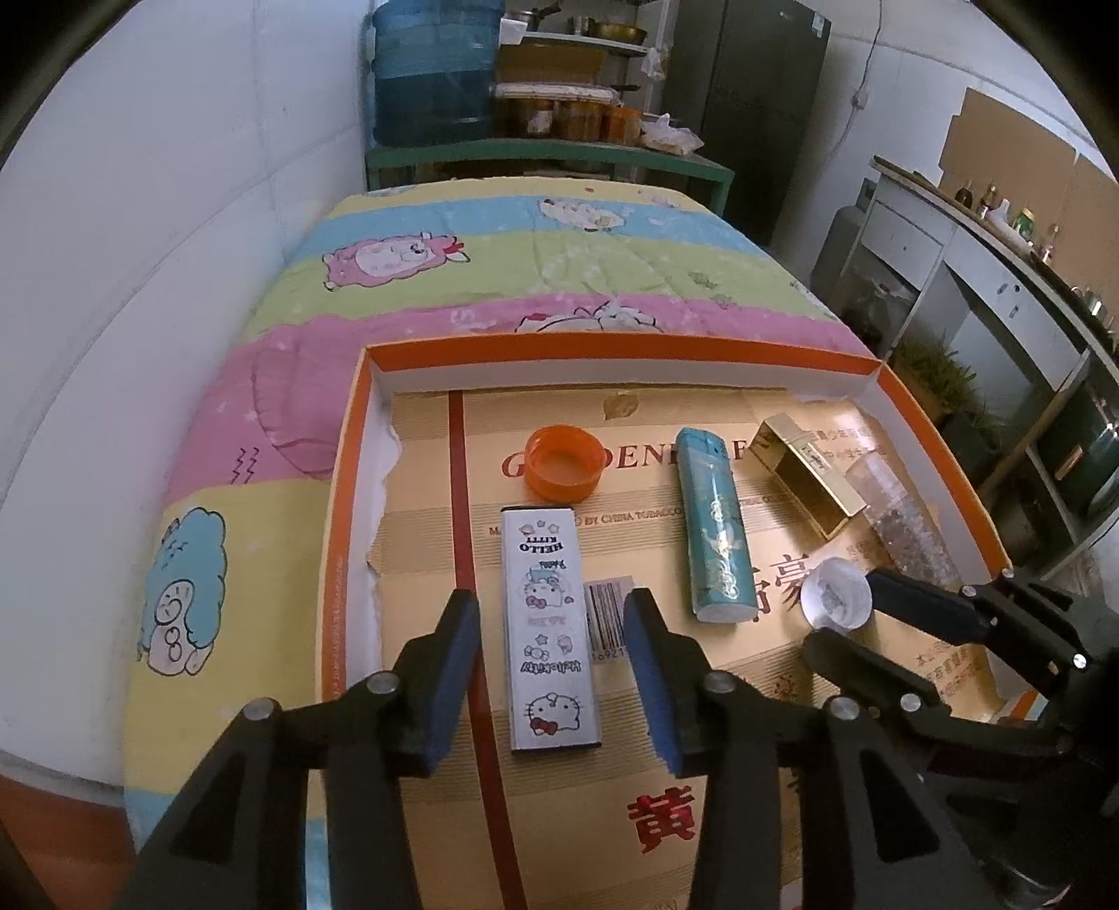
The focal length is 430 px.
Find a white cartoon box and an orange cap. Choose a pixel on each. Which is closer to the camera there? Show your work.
White cartoon box: at (553, 709), depth ≈ 10.5 cm
Orange cap: at (565, 459), depth ≈ 16.3 cm
Compare the depths: 10.5 < 16.3
Closer: white cartoon box
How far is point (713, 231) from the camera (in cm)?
40.2
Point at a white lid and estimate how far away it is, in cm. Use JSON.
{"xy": [833, 592], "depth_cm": 13.3}
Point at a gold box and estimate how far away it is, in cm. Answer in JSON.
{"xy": [782, 446], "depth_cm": 17.0}
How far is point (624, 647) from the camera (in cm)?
12.9
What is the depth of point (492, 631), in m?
0.127
